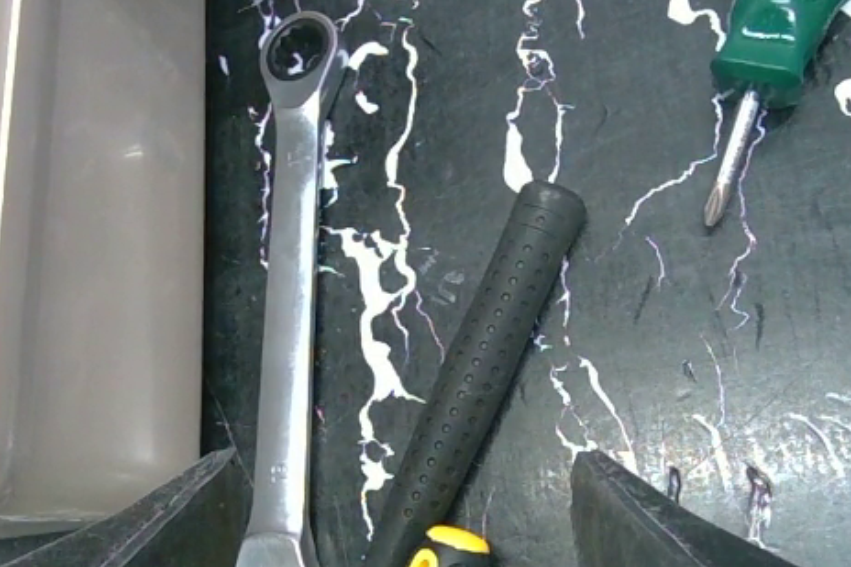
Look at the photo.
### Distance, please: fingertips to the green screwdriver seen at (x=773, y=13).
Approx. 16 cm

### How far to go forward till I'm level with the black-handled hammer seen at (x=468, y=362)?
Approx. 7 cm

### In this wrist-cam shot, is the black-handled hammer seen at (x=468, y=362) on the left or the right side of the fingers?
Right

